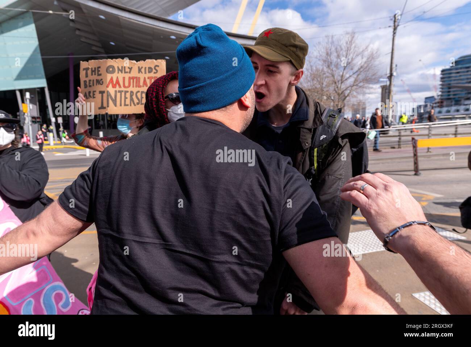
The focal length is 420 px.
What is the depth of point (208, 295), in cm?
90.7
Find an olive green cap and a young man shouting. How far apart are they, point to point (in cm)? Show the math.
Olive green cap: pixel (280, 47), depth ~ 149.4 cm
Young man shouting: pixel (303, 136), depth ~ 142.7 cm
Offset in the image plane ~ 33.3 cm
Depth offset = 149.4 - 142.7 = 6.7 cm
Distance = sqrt(offset in the image plane**2 + depth offset**2) = sqrt(33.3**2 + 6.7**2) = 34.0 cm
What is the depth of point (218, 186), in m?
0.89
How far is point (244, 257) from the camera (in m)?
0.92
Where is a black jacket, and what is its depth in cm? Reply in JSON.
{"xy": [326, 181], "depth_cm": 140.2}
